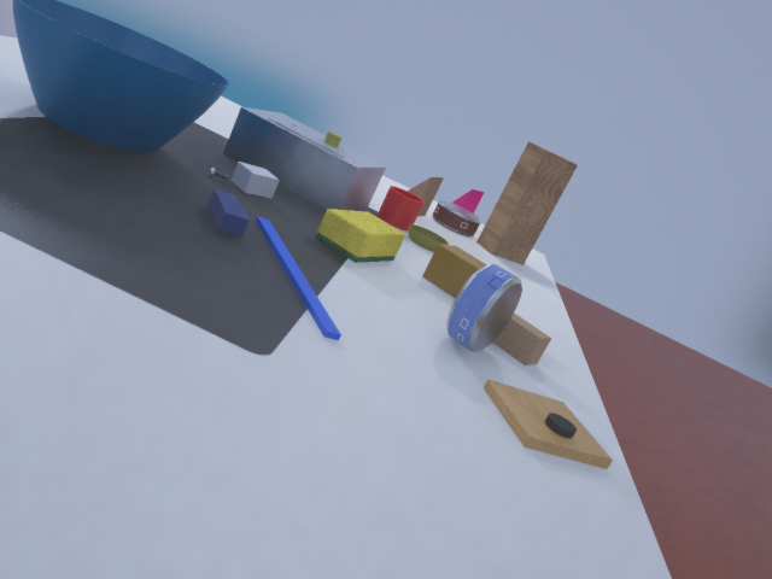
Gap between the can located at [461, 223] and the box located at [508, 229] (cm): 1.6 cm
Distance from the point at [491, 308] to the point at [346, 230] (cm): 21.9 cm
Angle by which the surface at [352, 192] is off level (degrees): 89 degrees
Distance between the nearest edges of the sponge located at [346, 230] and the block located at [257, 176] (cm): 10.0 cm
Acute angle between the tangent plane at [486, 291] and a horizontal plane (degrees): 56 degrees
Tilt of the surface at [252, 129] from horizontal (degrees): 90 degrees
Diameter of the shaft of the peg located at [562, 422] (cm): 2.6 cm
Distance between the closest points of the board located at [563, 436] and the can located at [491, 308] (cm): 5.9 cm
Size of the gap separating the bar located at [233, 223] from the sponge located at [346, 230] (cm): 10.7 cm
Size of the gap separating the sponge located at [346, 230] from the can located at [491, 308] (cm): 14.8 cm
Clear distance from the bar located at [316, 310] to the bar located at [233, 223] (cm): 3.0 cm
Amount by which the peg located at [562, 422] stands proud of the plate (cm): 0.7 cm
